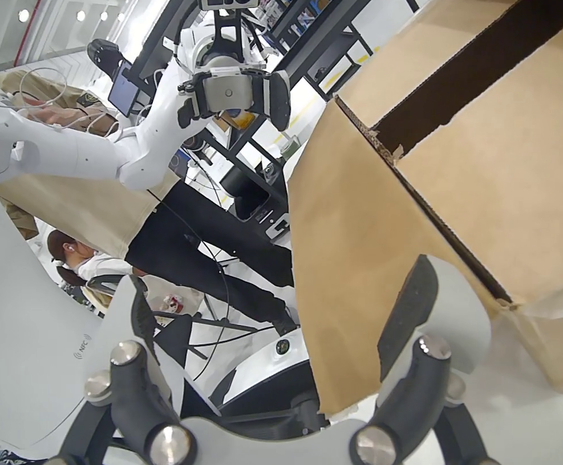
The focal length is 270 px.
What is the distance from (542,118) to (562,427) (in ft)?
0.665

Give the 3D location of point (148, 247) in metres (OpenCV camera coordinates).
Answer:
(-0.448, 0.055, 0.932)

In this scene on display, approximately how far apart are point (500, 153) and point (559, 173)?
0.026 m

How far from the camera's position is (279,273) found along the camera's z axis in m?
1.309

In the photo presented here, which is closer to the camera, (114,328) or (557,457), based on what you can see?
(114,328)

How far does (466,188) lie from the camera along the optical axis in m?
0.123

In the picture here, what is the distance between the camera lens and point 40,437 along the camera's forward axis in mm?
327

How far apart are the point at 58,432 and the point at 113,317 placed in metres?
0.411

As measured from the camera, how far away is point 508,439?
0.582ft

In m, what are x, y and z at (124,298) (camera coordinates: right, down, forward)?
(-0.057, 0.024, 0.100)

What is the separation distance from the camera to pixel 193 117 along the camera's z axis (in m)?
0.337

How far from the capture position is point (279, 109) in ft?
1.040

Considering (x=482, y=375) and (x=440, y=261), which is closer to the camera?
(x=440, y=261)

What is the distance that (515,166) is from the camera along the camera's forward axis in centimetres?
11.0

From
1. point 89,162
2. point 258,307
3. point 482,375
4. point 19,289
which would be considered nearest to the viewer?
point 482,375

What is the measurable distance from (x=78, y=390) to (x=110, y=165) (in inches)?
15.42

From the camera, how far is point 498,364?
207 mm

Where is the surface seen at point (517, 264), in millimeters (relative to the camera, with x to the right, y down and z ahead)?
(87, 12, 97)

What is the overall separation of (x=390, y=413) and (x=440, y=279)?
0.138ft

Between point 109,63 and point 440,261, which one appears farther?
point 109,63

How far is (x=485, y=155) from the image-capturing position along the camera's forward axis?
0.122 m

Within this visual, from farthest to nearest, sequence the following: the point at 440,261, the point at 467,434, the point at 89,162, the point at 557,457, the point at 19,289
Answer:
1. the point at 89,162
2. the point at 19,289
3. the point at 557,457
4. the point at 440,261
5. the point at 467,434

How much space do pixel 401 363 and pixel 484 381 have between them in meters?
0.210
